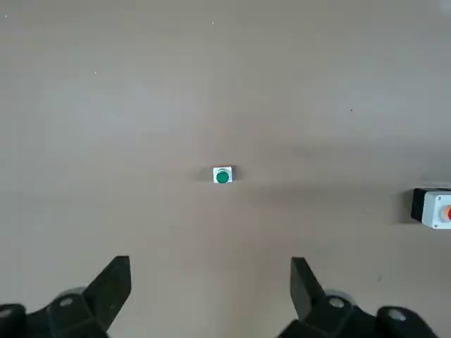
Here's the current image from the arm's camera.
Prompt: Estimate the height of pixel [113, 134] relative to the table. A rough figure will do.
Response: about 0 cm

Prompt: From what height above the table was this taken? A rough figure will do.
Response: about 58 cm

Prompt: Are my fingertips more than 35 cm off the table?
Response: yes

